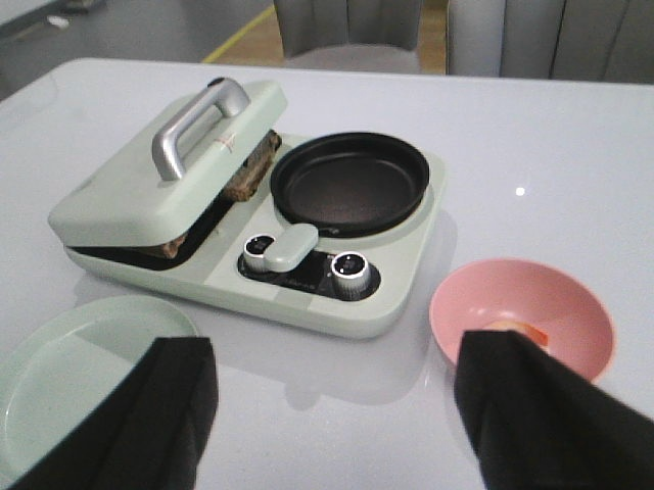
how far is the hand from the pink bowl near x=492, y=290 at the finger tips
34.4 centimetres
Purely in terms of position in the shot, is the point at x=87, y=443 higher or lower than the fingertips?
lower
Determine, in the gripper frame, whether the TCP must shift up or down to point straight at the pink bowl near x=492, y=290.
down
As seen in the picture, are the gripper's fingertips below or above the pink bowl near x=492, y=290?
below
